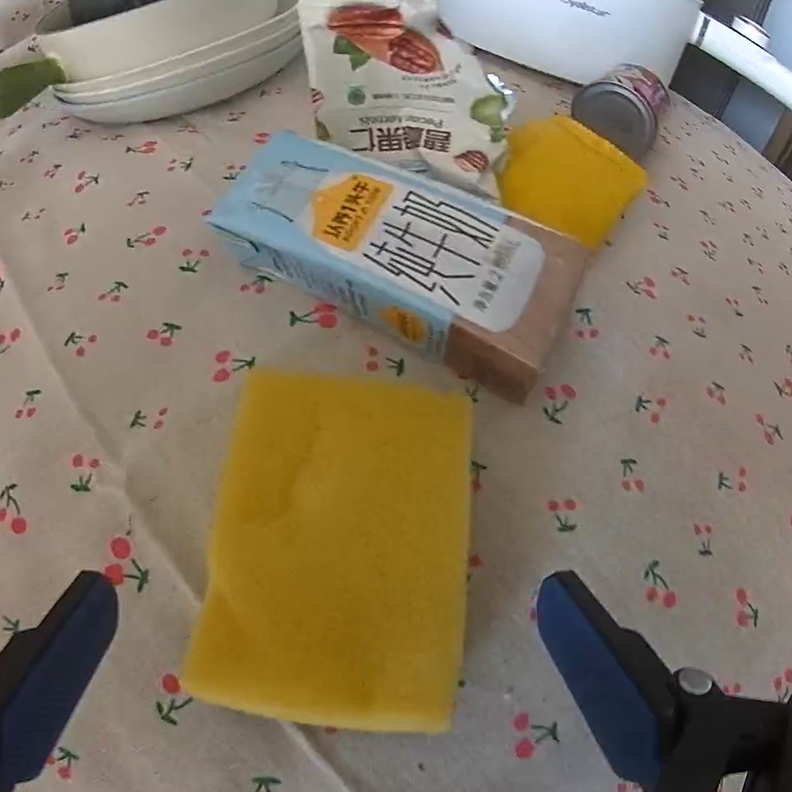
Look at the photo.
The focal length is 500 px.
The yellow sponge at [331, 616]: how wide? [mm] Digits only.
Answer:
59
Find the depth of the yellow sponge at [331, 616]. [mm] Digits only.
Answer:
104
